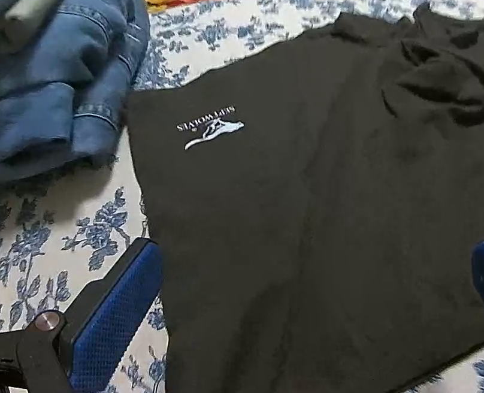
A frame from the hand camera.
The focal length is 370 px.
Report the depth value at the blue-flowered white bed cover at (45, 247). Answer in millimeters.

Close to 206 millimeters.

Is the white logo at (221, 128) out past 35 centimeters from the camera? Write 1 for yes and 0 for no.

0

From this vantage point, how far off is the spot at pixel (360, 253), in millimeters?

164 millimeters from the camera.

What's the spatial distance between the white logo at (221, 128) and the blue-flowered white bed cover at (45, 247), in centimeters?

Estimated: 13.8 centimeters.

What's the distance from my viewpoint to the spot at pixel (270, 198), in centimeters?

I'd say 19.4 centimeters.

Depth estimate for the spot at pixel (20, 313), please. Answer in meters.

Roughly 0.181 meters.

